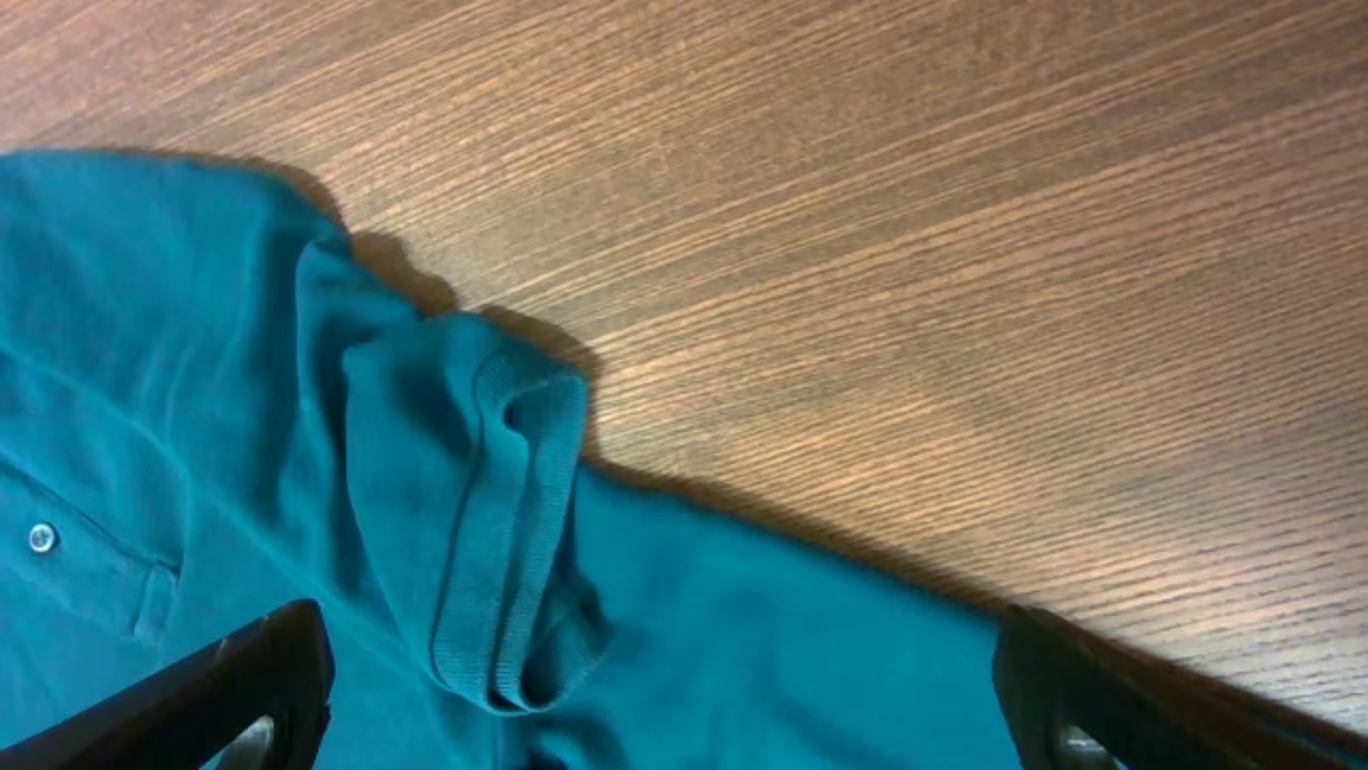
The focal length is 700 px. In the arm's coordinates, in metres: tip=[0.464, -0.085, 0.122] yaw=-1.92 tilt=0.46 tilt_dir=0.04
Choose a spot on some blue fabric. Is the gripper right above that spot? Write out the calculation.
Blue fabric: pixel (283, 441)
Going straight down, the gripper lands at: (755, 489)
Offset right in the picture ~ -0.172 m
Offset up in the picture ~ 0.012 m
Picture right, in the arm's axes = (cos(yaw), sin(yaw)) = (cos(-1.92), sin(-1.92)) = (-0.342, -0.940)
Picture up, in the arm's axes = (-sin(yaw), cos(yaw)) = (0.940, -0.342)
Move = offset right * picture right + offset up * picture up = -0.172 * (-0.342, -0.940) + 0.012 * (0.940, -0.342) = (0.070, 0.158) m
Target = tip + move = (0.464, -0.085) + (0.070, 0.158) = (0.534, 0.073) m
Length of the move = sqrt(0.070**2 + 0.158**2) = 0.173 m
Lined up (within 0.02 m)? 0.173 >= 0.02, so no
